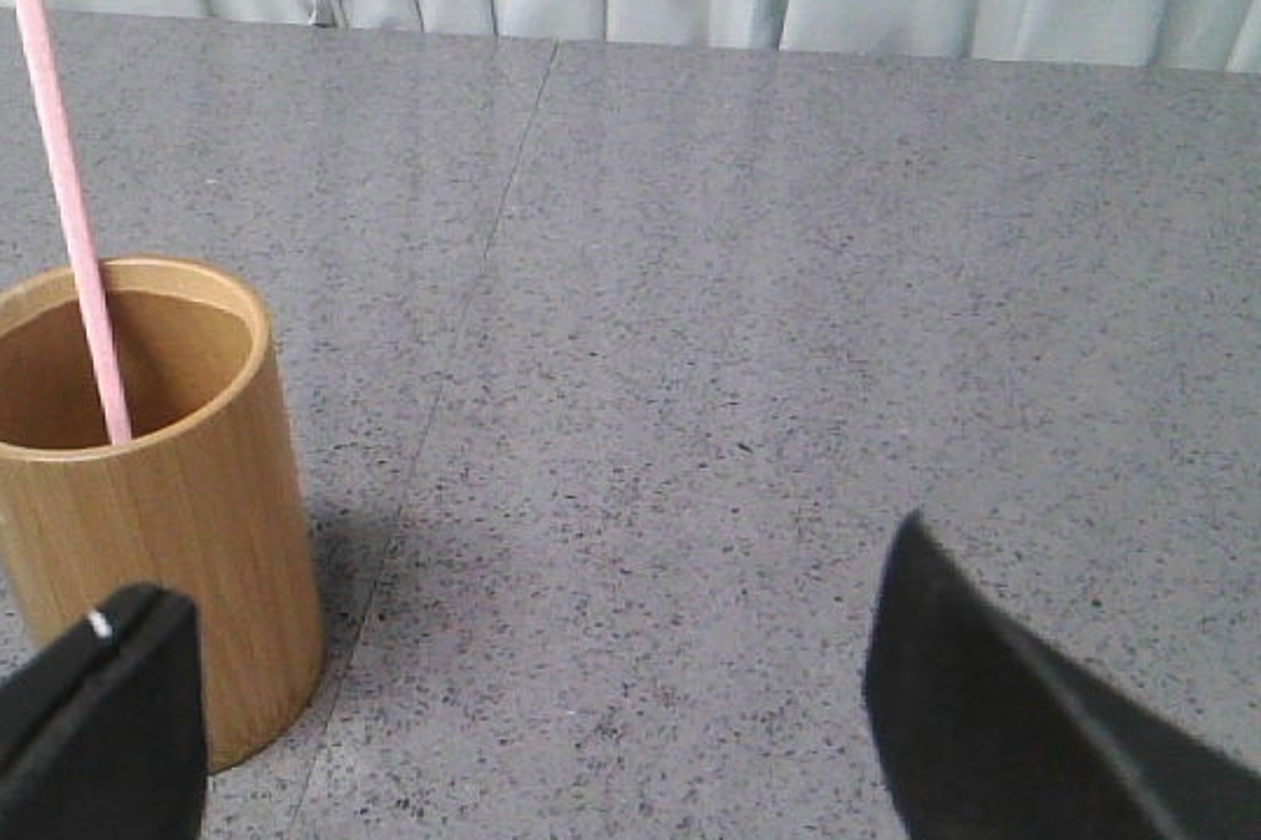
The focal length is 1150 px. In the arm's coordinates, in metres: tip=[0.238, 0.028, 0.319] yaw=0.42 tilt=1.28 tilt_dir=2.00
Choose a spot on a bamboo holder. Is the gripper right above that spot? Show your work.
Bamboo holder: pixel (164, 513)
Spot straight below the gripper: below the picture
Offset right in the picture ~ -0.090 m
Offset up in the picture ~ 0.121 m
Picture right, in the arm's axes = (cos(yaw), sin(yaw)) = (cos(0.42), sin(0.42)) = (0.913, 0.408)
Picture up, in the arm's axes = (-sin(yaw), cos(yaw)) = (-0.408, 0.913)
Move = offset right * picture right + offset up * picture up = -0.090 * (0.913, 0.408) + 0.121 * (-0.408, 0.913) = (-0.132, 0.074) m
Target = tip + move = (0.238, 0.028) + (-0.132, 0.074) = (0.106, 0.102) m
Length of the move = sqrt((-0.132)**2 + 0.074**2) = 0.151 m
Lined up (within 0.02 m)? 0.151 >= 0.02, so no
